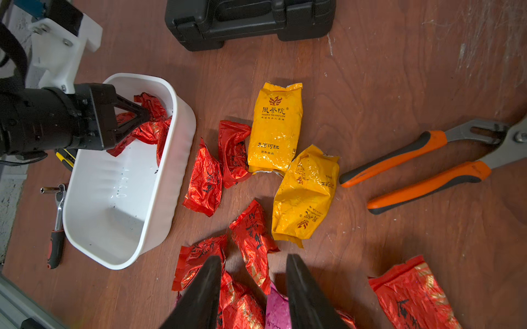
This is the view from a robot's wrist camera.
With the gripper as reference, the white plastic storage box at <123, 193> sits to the left.
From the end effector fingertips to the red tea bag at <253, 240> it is 111 millimetres.
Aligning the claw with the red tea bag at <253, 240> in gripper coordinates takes 3 millimetres to the left and 74 millimetres down.
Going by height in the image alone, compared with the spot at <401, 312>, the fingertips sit higher.
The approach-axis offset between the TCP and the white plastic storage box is 205 millimetres.
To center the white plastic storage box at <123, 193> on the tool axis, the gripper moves 235 millimetres to the left and 105 millimetres down.
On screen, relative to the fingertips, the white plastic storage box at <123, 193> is higher.
